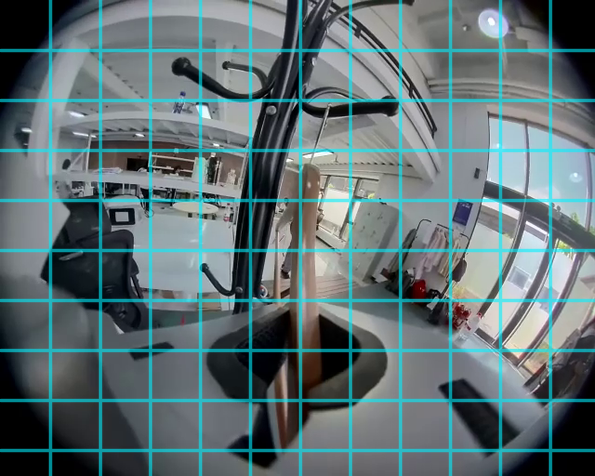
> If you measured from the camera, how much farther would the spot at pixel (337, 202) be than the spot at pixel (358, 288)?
My estimate is 2.637 meters.
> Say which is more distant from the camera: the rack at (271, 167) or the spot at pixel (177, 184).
Looks like the spot at pixel (177, 184).
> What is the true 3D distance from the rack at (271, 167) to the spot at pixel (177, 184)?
That's roughly 1.007 meters.
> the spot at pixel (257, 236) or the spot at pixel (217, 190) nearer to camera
The spot at pixel (257, 236), by the look of it.
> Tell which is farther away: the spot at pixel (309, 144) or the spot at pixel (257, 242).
The farther one is the spot at pixel (309, 144).
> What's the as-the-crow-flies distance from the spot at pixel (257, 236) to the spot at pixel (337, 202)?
It's about 5.225 meters.
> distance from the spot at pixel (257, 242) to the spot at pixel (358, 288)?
Just about 2.687 meters.
